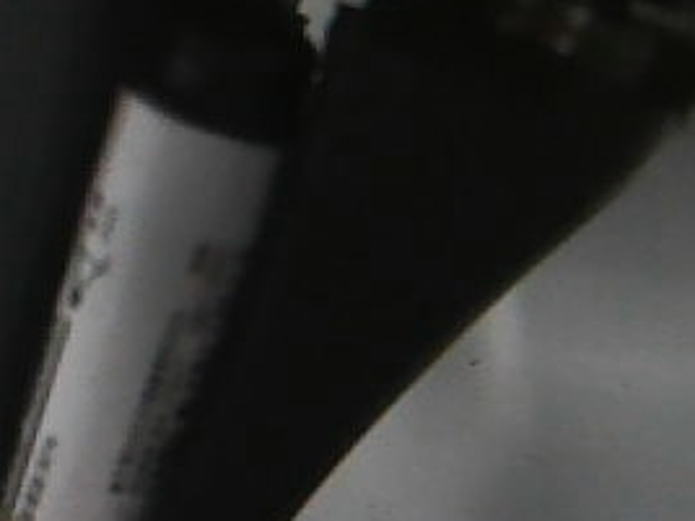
<question>How far does point (89, 286) lie from the point of view of this shot?</question>
<answer>10.3 centimeters.</answer>
<question>How far do you reckon point (659, 89) is from point (27, 107)?</question>
<answer>4.7 centimeters.</answer>
<question>How far is point (416, 203) to point (678, 45)?</question>
<answer>2.1 centimeters.</answer>
<question>What depth would a depth sensor at the camera report for point (366, 79)?</question>
<answer>9.4 centimeters.</answer>
